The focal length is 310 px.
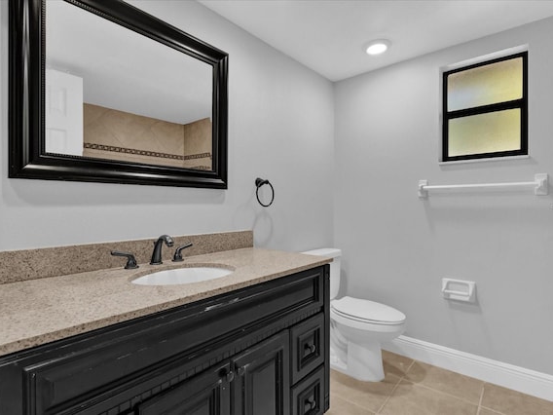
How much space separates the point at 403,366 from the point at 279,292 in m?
1.60

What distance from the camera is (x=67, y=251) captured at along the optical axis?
4.04 ft

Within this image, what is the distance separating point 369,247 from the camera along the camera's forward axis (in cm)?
266

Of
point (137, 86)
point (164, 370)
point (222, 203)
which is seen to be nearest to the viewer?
point (164, 370)

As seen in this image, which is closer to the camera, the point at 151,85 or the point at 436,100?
the point at 151,85

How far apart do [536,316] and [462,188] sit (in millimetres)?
918

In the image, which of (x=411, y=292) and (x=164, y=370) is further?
(x=411, y=292)

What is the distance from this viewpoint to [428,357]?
2.33 m

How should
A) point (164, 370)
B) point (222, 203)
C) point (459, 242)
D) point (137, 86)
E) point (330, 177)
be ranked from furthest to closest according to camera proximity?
point (330, 177) > point (459, 242) > point (222, 203) > point (137, 86) > point (164, 370)

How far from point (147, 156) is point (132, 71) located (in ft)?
1.33

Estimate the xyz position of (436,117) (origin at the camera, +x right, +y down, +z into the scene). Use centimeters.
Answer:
(120, -68, 231)

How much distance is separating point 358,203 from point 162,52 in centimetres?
191

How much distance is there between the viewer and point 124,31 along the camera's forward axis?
1426 millimetres

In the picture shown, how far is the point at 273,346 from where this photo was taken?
1238 millimetres

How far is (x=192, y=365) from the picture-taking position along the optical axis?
96 cm

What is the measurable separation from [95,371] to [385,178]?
2.36 metres

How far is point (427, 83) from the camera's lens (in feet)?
7.73

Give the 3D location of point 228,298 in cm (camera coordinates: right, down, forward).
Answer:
(-17, 32, 107)

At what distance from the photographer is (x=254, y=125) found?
2.07m

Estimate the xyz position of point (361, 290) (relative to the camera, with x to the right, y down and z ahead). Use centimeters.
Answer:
(75, 73, 271)

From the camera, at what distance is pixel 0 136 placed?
1101mm

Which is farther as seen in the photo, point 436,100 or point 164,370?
point 436,100

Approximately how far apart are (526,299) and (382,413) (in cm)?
119
